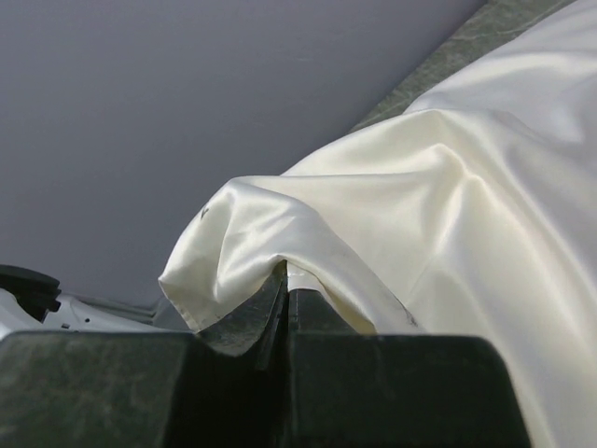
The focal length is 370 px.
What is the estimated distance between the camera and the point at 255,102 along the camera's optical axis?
2.021 ft

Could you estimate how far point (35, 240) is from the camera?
625 mm

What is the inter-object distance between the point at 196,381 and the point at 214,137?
0.63m

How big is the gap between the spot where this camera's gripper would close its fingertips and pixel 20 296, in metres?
0.41

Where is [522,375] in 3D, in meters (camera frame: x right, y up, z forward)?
(0.113, -0.080, 0.189)

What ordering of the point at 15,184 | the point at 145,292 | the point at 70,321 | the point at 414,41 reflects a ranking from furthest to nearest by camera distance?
the point at 145,292, the point at 414,41, the point at 15,184, the point at 70,321

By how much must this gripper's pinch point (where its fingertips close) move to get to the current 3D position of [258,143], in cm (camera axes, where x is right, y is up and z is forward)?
(-8.1, 16.3, 52.3)

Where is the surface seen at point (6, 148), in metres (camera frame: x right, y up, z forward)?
(-0.424, 0.104, 0.515)

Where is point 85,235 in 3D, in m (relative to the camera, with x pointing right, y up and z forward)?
(-0.399, -0.025, 0.658)

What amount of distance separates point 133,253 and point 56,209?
167mm

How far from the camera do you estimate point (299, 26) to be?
1.843 ft

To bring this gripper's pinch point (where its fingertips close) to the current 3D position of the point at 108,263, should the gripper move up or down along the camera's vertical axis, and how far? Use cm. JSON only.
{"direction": "down", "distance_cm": 6.4}

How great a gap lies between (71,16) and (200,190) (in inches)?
12.80

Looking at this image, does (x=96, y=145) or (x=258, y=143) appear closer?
(x=96, y=145)

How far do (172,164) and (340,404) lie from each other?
2.151 ft

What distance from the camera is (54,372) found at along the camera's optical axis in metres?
0.03

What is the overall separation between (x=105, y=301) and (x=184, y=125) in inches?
16.98

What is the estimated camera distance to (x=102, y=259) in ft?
2.32

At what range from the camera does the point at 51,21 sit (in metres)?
0.45

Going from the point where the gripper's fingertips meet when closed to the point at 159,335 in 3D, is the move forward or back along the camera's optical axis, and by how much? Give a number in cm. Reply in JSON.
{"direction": "back", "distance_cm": 11.5}

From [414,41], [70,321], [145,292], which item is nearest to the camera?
[70,321]

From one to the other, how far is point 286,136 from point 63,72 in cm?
35.4

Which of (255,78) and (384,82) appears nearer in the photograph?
(255,78)

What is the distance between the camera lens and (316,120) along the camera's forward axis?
0.69 m

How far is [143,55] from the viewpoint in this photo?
50.4 cm

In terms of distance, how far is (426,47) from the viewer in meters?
0.67

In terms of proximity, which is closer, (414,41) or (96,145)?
(96,145)
